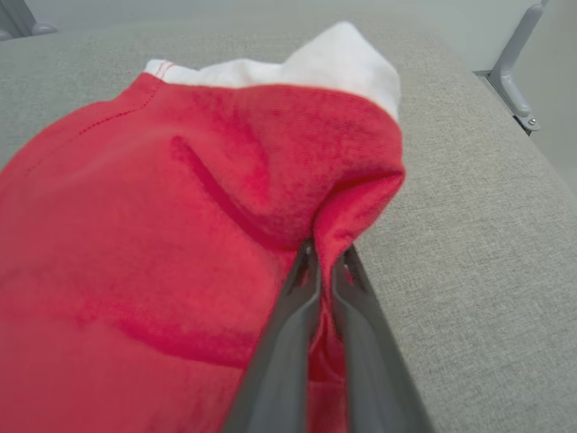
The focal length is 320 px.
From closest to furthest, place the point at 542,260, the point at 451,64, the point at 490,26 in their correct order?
the point at 542,260
the point at 451,64
the point at 490,26

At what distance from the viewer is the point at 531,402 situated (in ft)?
0.450

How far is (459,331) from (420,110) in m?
0.164

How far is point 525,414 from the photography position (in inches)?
5.32

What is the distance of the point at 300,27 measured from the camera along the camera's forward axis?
0.289 m

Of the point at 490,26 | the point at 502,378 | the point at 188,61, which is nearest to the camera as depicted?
the point at 502,378

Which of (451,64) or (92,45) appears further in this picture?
(451,64)

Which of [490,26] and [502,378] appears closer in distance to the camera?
[502,378]

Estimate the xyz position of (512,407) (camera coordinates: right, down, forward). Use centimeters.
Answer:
(10.5, 9.0, 13.6)

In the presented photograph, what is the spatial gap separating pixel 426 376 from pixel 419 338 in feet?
0.056

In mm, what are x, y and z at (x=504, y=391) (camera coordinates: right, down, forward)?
(103, 84, 139)

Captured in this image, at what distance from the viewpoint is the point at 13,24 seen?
0.514m

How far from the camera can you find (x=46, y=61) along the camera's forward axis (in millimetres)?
242

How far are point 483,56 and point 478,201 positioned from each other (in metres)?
0.719

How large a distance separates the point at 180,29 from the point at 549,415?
1.186 ft

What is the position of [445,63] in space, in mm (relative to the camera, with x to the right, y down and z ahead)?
(145, -142, 280)

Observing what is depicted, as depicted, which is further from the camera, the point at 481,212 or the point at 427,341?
the point at 481,212

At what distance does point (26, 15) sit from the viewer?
0.509 meters

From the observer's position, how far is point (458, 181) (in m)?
0.202

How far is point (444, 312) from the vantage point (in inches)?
6.19

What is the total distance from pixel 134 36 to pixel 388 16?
24.5cm

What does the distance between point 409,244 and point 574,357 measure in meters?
0.101

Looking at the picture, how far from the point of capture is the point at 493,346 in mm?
149
